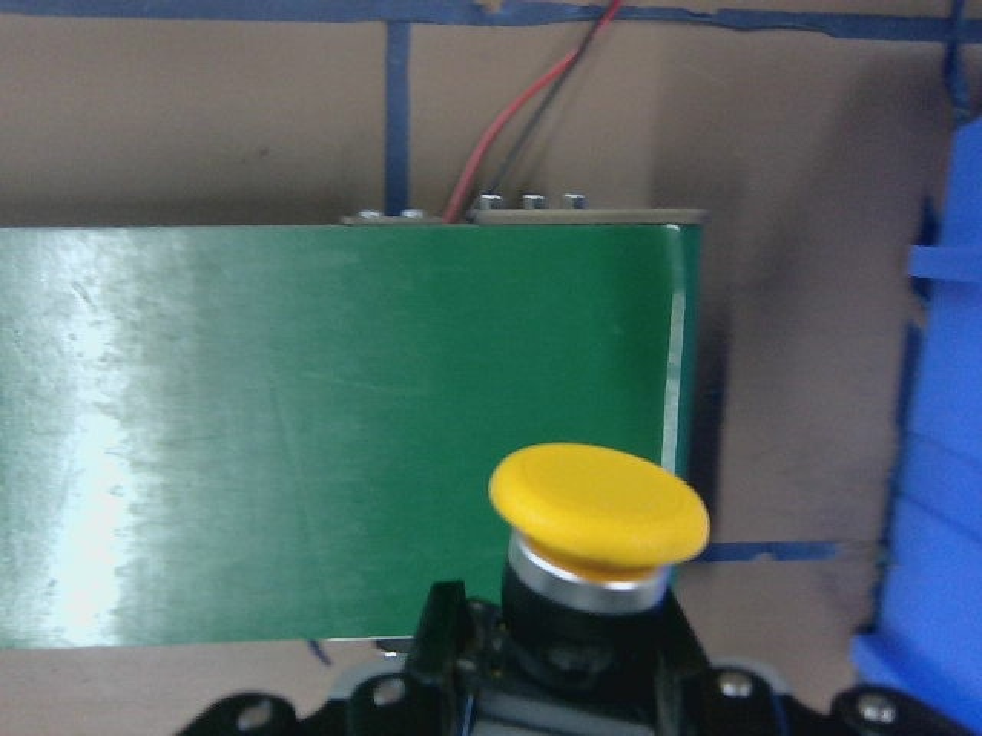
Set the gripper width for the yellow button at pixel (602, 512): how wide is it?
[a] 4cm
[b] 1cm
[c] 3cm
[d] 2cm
[a]
